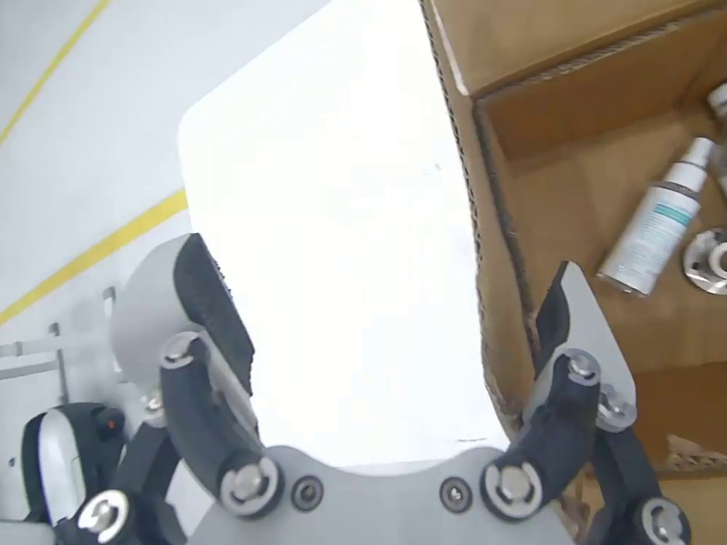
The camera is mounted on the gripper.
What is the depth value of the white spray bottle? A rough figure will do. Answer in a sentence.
The scene depth at the white spray bottle is 274 millimeters.
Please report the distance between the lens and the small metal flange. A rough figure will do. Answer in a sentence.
The estimated depth of the small metal flange from the camera is 277 millimeters.
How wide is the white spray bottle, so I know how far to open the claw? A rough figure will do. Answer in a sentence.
To fit around the white spray bottle, the fingers should spread 40 millimeters.
